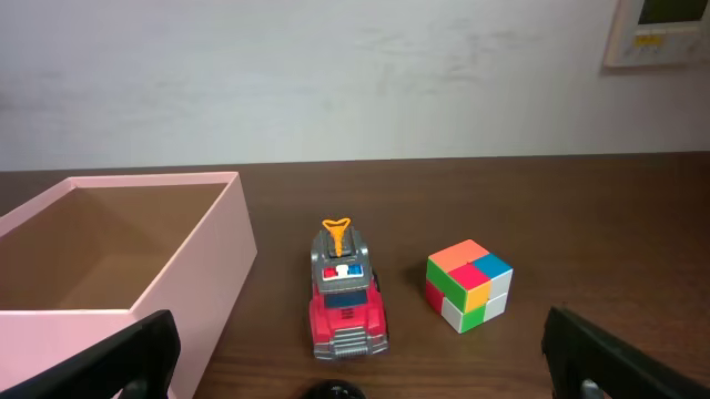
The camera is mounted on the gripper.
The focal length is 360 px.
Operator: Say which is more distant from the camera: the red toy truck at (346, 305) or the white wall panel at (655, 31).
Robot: the white wall panel
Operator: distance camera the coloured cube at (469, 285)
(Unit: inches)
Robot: roughly 10.9 inches
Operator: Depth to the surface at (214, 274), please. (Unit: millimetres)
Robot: roughly 299 millimetres
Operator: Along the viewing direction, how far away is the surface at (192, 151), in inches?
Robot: roughly 25.6 inches
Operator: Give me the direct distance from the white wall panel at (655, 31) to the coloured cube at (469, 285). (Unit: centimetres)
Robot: roughly 49.0 centimetres
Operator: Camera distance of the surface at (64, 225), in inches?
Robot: roughly 14.3 inches
